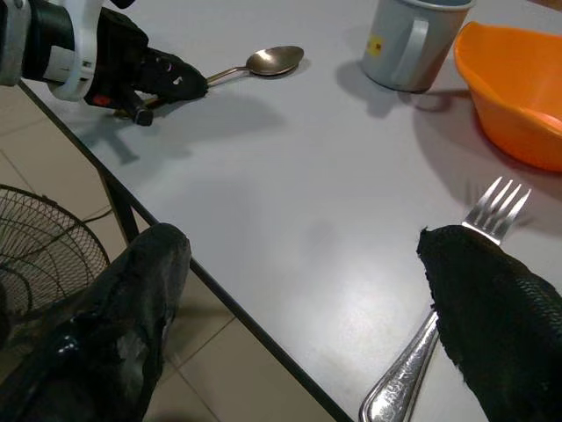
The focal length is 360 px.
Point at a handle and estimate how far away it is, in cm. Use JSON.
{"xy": [405, 72], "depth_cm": 32.4}
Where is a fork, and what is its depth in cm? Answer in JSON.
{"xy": [391, 400], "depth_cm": 17.2}
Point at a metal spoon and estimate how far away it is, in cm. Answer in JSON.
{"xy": [276, 61], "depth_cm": 34.4}
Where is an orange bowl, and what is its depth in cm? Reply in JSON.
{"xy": [510, 66], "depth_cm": 33.2}
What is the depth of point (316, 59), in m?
0.358
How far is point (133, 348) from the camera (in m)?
0.063
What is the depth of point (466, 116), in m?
0.319
